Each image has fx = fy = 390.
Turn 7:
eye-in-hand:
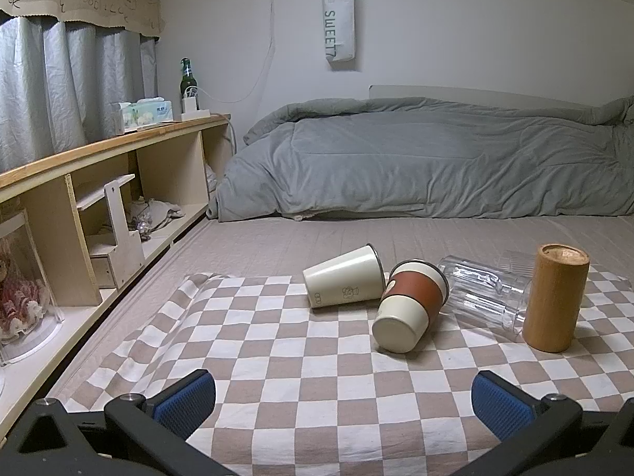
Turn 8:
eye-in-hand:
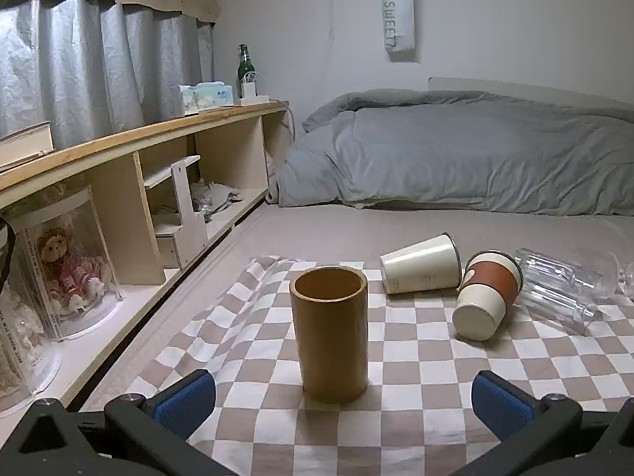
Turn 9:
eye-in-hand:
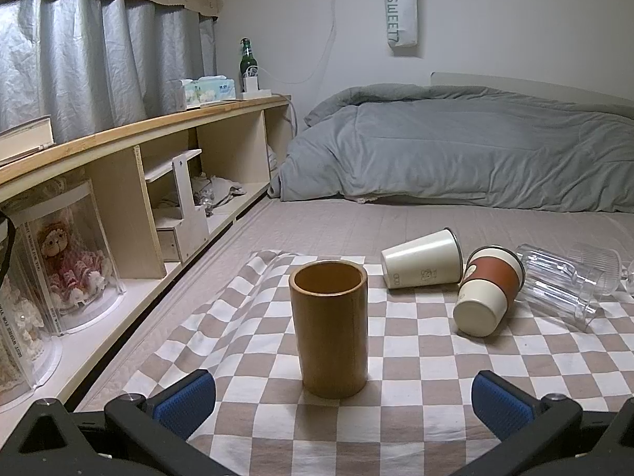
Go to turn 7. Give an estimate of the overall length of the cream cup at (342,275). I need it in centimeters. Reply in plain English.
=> I'd say 11.0 centimetres.
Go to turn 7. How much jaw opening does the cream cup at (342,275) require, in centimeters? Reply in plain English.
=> Somewhere near 6.7 centimetres.
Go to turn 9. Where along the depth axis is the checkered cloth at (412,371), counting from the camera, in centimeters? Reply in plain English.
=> The depth is 40.7 centimetres.
